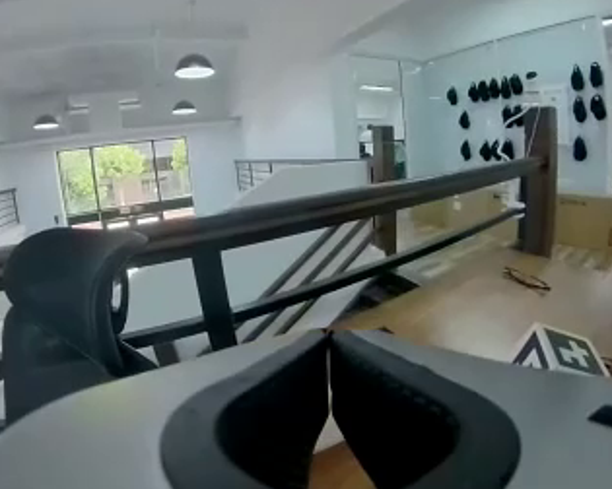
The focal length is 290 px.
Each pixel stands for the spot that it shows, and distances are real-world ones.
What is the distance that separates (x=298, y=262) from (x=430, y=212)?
2.440 metres

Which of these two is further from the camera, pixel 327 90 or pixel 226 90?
pixel 226 90

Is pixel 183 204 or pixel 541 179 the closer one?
pixel 541 179

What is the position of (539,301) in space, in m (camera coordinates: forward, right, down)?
(0.603, 0.557, 0.161)

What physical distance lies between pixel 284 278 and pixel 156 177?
4.836 m

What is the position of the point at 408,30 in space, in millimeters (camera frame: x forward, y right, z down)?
(2631, 1166, -2394)

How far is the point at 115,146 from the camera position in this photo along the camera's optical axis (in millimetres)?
5119

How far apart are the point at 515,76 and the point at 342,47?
203.9 cm

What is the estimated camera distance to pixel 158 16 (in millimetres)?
3399

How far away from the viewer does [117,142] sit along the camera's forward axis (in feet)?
16.835

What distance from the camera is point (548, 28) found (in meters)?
1.947

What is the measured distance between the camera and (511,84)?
258.3cm

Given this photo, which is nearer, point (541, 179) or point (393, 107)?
point (541, 179)

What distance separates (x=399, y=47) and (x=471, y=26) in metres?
0.978

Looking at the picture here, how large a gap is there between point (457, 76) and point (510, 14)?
1128 mm

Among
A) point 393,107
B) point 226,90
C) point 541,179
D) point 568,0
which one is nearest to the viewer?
point 541,179

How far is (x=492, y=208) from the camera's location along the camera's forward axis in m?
3.017

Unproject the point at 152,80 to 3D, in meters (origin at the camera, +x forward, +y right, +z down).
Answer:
(4.838, -3.088, -3.108)

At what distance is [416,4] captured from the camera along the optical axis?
5.349 ft

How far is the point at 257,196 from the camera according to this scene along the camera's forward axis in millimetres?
2105

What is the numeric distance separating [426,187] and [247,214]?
0.525m

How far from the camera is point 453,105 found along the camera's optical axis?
337.3 centimetres

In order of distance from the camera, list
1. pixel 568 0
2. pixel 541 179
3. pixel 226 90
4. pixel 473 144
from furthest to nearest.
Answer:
pixel 226 90 > pixel 473 144 > pixel 568 0 > pixel 541 179
